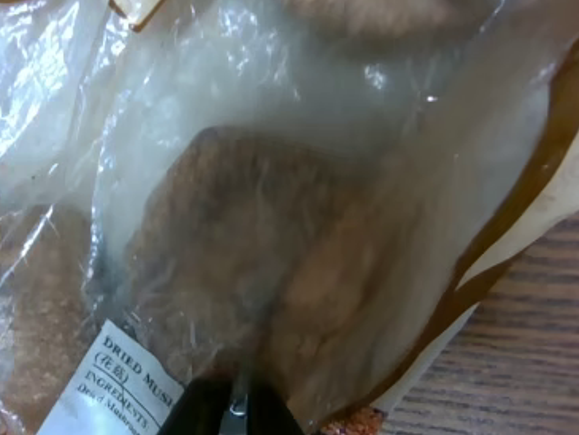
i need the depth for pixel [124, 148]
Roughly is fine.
105 mm.
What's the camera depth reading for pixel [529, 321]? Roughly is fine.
109 mm.
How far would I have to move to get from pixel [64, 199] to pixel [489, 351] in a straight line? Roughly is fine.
96 mm.
